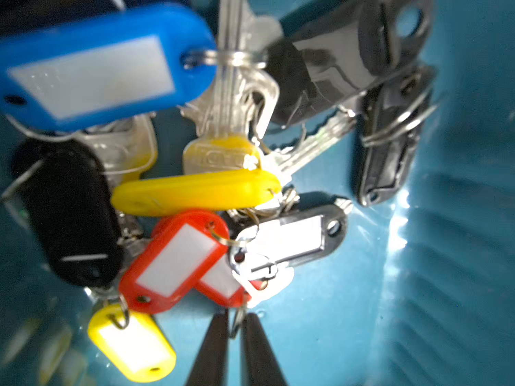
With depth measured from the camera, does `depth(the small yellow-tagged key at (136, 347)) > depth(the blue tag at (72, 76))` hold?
yes

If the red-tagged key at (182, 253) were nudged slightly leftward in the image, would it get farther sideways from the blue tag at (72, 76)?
no

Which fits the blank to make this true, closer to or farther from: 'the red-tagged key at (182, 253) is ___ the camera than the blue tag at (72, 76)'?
farther from

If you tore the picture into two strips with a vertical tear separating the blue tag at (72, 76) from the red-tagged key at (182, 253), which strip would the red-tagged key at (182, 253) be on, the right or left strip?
right

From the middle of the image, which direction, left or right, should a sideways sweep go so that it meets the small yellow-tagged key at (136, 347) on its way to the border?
left

